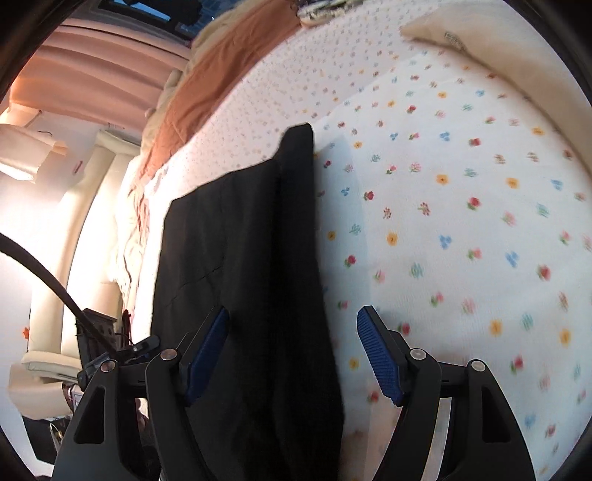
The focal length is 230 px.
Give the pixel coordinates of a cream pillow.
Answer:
(518, 48)

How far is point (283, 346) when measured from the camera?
0.13 m

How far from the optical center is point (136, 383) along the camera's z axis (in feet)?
0.19

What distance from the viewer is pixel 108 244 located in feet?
3.69

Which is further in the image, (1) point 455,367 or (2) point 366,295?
(2) point 366,295

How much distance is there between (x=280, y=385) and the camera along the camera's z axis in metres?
0.12

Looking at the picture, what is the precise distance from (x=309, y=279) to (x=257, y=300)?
36 mm

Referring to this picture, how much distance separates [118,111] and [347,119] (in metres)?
1.74

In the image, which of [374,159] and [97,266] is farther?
[97,266]

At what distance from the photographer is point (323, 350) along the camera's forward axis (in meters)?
0.13

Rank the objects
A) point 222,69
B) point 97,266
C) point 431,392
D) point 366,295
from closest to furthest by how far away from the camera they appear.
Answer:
1. point 431,392
2. point 366,295
3. point 222,69
4. point 97,266

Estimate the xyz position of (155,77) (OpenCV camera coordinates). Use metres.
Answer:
(-0.870, -1.083, 1.000)

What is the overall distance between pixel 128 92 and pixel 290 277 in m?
1.72

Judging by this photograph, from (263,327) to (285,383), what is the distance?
0.04 metres

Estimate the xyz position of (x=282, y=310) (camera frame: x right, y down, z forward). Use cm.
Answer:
(-0.5, 4.0, 13.9)

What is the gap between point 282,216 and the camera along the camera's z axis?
162 mm

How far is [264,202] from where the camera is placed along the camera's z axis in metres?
0.16

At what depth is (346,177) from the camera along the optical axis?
6.84 inches
